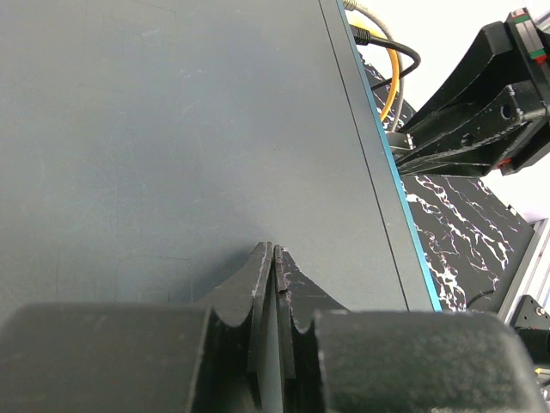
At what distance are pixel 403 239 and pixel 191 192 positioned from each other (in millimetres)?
115

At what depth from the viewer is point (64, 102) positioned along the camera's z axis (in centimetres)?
15.2

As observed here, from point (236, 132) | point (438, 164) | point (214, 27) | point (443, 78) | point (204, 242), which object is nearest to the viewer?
point (204, 242)

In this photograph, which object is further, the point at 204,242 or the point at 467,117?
the point at 467,117

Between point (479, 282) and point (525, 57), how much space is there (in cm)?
54.8

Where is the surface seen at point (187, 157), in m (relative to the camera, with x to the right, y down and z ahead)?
(-0.043, -0.025, 0.162)

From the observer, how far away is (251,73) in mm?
196

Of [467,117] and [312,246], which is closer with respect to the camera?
[312,246]

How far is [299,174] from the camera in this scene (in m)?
0.18

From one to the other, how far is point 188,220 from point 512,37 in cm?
20.0

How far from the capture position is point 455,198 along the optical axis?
663 mm

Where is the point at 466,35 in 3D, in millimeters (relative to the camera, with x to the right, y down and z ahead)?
(354, -324, 618)

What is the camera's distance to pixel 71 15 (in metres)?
0.17

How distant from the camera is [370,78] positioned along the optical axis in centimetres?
68.9

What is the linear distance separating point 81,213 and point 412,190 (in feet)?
1.97

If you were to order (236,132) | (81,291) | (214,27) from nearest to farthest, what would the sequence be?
(81,291), (236,132), (214,27)

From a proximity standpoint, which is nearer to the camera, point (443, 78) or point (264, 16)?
point (264, 16)

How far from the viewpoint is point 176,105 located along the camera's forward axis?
0.563ft

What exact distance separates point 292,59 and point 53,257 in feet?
0.56

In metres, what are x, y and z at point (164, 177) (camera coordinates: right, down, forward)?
(-0.051, -0.015, 0.154)

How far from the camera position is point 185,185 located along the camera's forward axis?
156mm

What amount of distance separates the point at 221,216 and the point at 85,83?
0.09 meters

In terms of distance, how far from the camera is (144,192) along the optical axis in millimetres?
148
